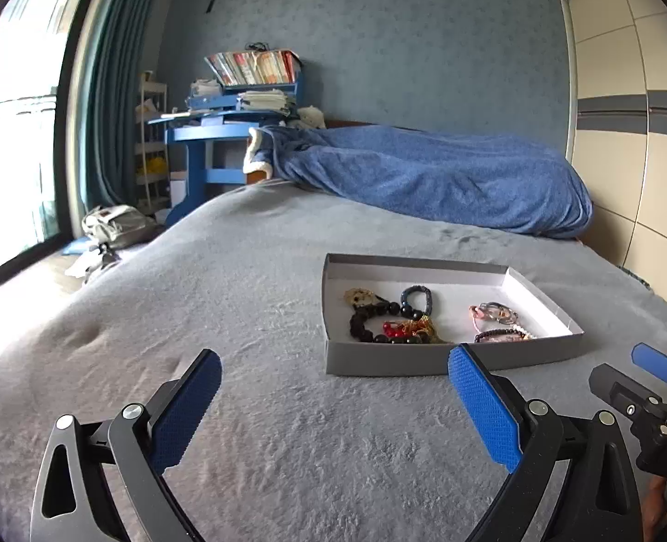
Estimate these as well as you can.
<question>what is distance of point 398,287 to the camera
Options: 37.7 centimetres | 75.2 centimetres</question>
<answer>37.7 centimetres</answer>
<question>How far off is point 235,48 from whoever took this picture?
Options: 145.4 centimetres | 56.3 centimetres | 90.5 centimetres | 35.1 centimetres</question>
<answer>145.4 centimetres</answer>
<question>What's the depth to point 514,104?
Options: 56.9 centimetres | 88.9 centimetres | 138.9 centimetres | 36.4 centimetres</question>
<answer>138.9 centimetres</answer>
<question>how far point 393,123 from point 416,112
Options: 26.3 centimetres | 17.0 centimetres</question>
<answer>17.0 centimetres</answer>
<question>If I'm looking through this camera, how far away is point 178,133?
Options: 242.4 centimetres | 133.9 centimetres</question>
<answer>133.9 centimetres</answer>
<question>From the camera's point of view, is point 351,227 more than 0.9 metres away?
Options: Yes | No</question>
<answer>No</answer>
